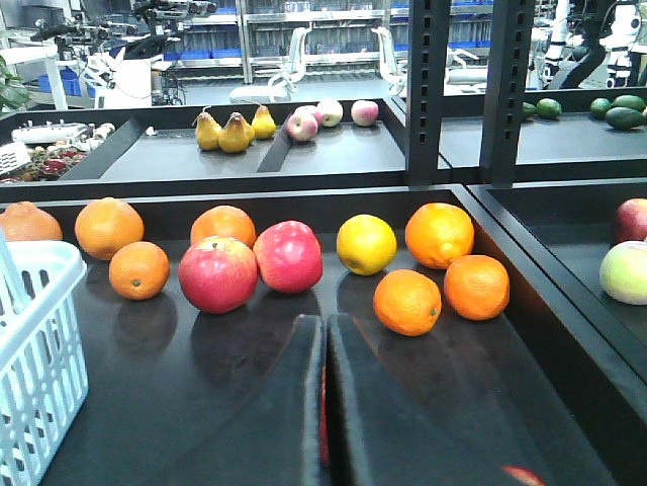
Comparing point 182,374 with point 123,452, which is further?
point 182,374

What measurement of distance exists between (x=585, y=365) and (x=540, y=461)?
0.091 metres

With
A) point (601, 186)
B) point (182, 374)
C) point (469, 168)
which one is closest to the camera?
point (182, 374)

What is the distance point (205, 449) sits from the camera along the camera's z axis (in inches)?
2.62

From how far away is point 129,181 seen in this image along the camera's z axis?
0.896 m

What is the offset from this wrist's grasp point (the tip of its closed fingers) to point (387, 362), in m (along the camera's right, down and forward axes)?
(0.068, 0.110, 0.414)

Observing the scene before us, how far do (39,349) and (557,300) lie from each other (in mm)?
471

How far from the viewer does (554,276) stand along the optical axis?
55.4 cm

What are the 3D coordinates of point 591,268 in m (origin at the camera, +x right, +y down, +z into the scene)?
(0.372, 0.052, 0.702)

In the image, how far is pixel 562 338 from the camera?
476 millimetres

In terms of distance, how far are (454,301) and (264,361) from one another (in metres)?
0.227

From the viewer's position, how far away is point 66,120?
4.849ft

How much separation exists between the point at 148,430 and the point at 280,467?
0.453 meters

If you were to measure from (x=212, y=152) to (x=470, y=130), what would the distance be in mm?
700

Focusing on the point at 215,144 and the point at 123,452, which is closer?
the point at 123,452

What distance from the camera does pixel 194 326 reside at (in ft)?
1.988

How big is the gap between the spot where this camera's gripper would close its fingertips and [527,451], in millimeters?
382

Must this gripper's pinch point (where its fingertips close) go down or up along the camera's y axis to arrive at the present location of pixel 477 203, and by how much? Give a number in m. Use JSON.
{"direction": "up", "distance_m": 0.073}

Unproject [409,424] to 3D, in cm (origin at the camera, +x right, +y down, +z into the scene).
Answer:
(1.3, 2.8, 7.4)

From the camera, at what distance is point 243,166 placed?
117.0 cm

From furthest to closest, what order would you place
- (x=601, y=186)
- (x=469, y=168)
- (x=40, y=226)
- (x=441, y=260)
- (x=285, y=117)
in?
(x=285, y=117)
(x=469, y=168)
(x=601, y=186)
(x=40, y=226)
(x=441, y=260)

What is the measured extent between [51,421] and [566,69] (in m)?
2.602

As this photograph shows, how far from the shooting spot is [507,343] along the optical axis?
0.556m

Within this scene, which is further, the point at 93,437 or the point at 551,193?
the point at 551,193

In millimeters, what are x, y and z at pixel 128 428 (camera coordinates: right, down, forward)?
(-178, 181, 463)

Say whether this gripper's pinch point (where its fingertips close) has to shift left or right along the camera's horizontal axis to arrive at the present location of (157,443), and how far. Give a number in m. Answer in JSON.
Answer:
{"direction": "left", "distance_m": 0.146}

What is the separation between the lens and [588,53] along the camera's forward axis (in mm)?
2389
